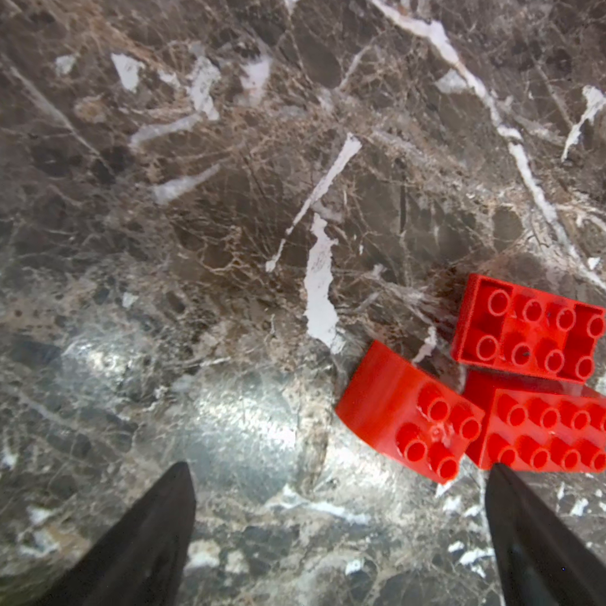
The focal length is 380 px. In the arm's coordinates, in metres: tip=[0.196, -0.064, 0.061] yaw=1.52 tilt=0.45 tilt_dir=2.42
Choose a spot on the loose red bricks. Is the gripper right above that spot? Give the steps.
Loose red bricks: at (501, 392)
Where the gripper would land: (298, 390)
Offset right in the picture ≈ 0.076 m
Offset up in the picture ≈ -0.002 m
Picture right, in the arm's axes = (cos(yaw), sin(yaw)) = (cos(1.52), sin(1.52)) = (0.051, 0.999)
Picture up, in the arm's axes = (-sin(yaw), cos(yaw)) = (-0.999, 0.051)
Move = offset right × picture right + offset up × picture up = 0.076 × (0.051, 0.999) + (-0.002) × (-0.999, 0.051) = (0.006, 0.076) m
Goal = tip + move = (0.196, -0.064) + (0.006, 0.076) = (0.202, 0.012) m
Length of the move = √(0.006² + 0.076²) = 0.076 m
Lined up (within 0.02 m)? 0.076 ≥ 0.02, so no
